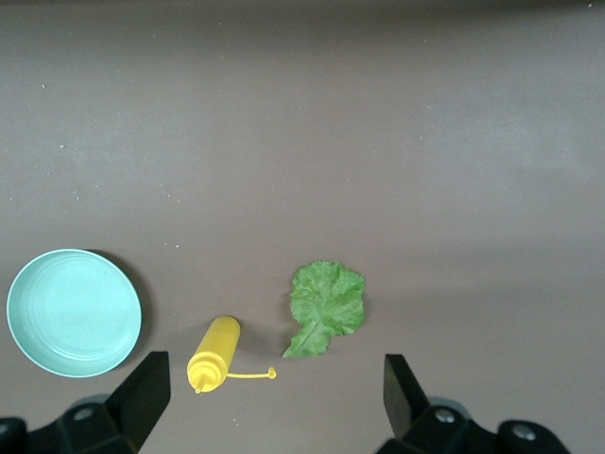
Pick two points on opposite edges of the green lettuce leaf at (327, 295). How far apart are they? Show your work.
Physical span ≈ 14.4 cm
Edges: (321, 353), (331, 262)
Span in the image = √((331 - 321)² + (353 - 262)²) = 92 px
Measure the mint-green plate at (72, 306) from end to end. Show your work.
Physical span ≈ 19.7 cm
Edges: (7, 313), (140, 313)
Span in the image = 140 - 7 = 133 px
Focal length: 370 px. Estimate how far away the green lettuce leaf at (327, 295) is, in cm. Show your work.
Distance from the camera = focal length · physical span / span in the image = 370 · 14.4 / 92 = 57.9 cm
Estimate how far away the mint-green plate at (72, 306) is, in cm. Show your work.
Distance from the camera = focal length · physical span / span in the image = 370 · 19.7 / 133 = 54.8 cm
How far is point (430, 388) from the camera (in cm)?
58.6
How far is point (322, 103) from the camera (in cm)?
53.7
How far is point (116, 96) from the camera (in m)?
0.534
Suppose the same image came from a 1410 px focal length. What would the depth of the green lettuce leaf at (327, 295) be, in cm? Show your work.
Distance from the camera = focal length · physical span / span in the image = 1410 · 14.4 / 92 = 220.7 cm
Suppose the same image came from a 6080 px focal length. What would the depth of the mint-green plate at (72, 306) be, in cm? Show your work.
Distance from the camera = focal length · physical span / span in the image = 6080 · 19.7 / 133 = 900.6 cm
